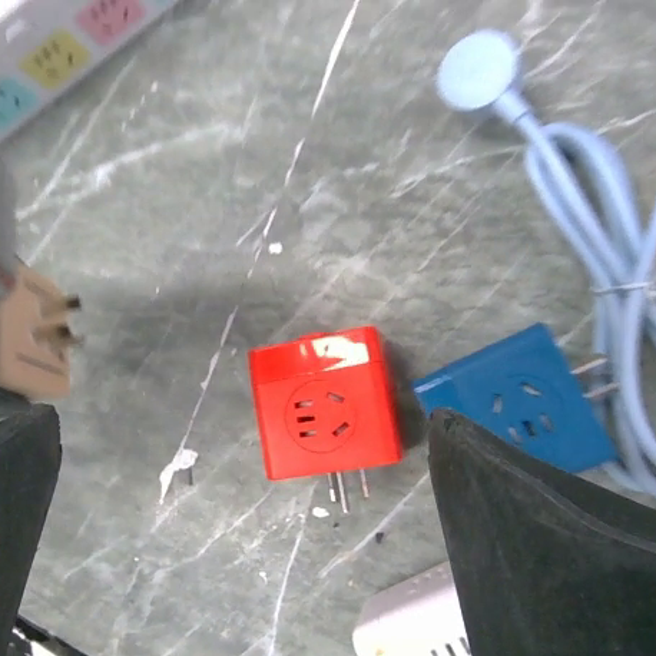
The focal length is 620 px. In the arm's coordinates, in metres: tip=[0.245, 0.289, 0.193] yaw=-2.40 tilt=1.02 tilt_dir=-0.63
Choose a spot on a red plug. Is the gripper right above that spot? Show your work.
Red plug: at (318, 375)
Spot straight below the gripper: (343, 416)
Error right in the image ≈ -0.010 m
Error up in the image ≈ 0.017 m
Image right, in the arm's axes = (cos(yaw), sin(yaw)) = (cos(-2.40), sin(-2.40)) = (-0.737, -0.675)
Image up, in the arm's axes = (-sin(yaw), cos(yaw)) = (0.675, -0.737)
Move = error right * image right + error up * image up = -0.010 * (-0.737, -0.675) + 0.017 * (0.675, -0.737) = (0.019, -0.006) m
Target = tip + move = (0.245, 0.289) + (0.019, -0.006) = (0.264, 0.283) m
Distance to move = sqrt(0.019^2 + (-0.006)^2) = 0.01992 m
Lined up (within 0.02 m)? 0.01992 < 0.02, so yes
